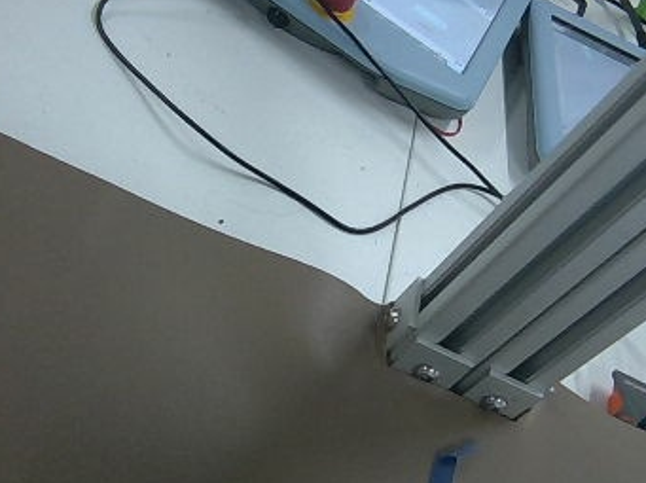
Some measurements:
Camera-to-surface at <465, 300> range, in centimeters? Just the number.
31.9
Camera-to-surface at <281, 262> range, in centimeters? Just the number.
36.3
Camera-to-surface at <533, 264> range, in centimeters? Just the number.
30.0
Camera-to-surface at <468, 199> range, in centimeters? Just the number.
61.5
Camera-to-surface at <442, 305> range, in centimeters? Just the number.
32.6
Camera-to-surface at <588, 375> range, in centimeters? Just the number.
55.9
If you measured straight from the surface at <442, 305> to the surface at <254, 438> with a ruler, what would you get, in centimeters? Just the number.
8.4
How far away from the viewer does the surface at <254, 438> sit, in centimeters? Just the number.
31.1
